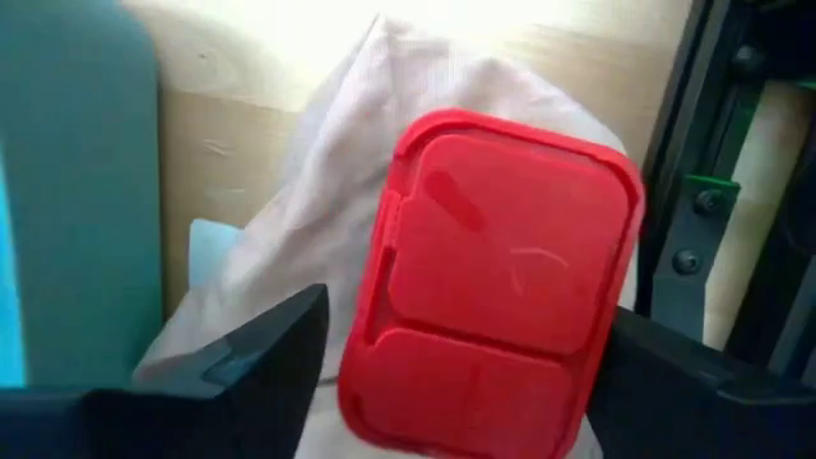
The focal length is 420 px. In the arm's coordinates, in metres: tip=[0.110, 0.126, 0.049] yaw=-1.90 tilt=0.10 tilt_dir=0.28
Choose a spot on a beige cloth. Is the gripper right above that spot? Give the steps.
Beige cloth: at (346, 142)
Where the gripper would land: (448, 301)
Gap right in the image ≈ -0.036 m
Gap up in the image ≈ 0.037 m
Image right, in the arm's axes = (cos(yaw), sin(yaw)) = (cos(-1.90), sin(-1.90)) = (-0.323, -0.946)
Image up, in the arm's axes = (-sin(yaw), cos(yaw)) = (0.946, -0.323)
Move = gap right * image right + gap up * image up = -0.036 * (-0.323, -0.946) + 0.037 * (0.946, -0.323) = (0.047, 0.022) m
New position = tip + move = (0.110, 0.126) + (0.047, 0.022) = (0.157, 0.148) m
Length of the move = sqrt(0.047^2 + 0.022^2) = 0.052 m
Lined up (within 0.02 m)? 0.052 >= 0.02, so no
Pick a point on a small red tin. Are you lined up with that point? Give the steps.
Small red tin: at (497, 281)
Where the gripper would land: (448, 301)
Gap right in the image ≈ 0.008 m
Gap up in the image ≈ 0.017 m
Image right, in the arm's axes = (cos(yaw), sin(yaw)) = (cos(-1.90), sin(-1.90)) = (-0.323, -0.946)
Image up, in the arm's axes = (-sin(yaw), cos(yaw)) = (0.946, -0.323)
Move = gap right * image right + gap up * image up = 0.008 * (-0.323, -0.946) + 0.017 * (0.946, -0.323) = (0.013, -0.013) m
New position = tip + move = (0.110, 0.126) + (0.013, -0.013) = (0.123, 0.113) m
Length of the move = sqrt(0.013^2 + (-0.013)^2) = 0.018 m
Lined up (within 0.02 m)? 0.018 < 0.02, so yes
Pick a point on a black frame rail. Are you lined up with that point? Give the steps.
Black frame rail: at (714, 153)
Where the gripper would land: (448, 301)
Gap right in the image ≈ 0.090 m
Gap up in the image ≈ 0.035 m
Image right, in the arm's axes = (cos(yaw), sin(yaw)) = (cos(-1.90), sin(-1.90)) = (-0.323, -0.946)
Image up, in the arm's axes = (-sin(yaw), cos(yaw)) = (0.946, -0.323)
Move = gap right * image right + gap up * image up = 0.090 * (-0.323, -0.946) + 0.035 * (0.946, -0.323) = (0.004, -0.096) m
New position = tip + move = (0.110, 0.126) + (0.004, -0.096) = (0.114, 0.030) m
Length of the move = sqrt(0.004^2 + (-0.096)^2) = 0.096 m
Lined up (within 0.02 m)? 0.096 >= 0.02, so no
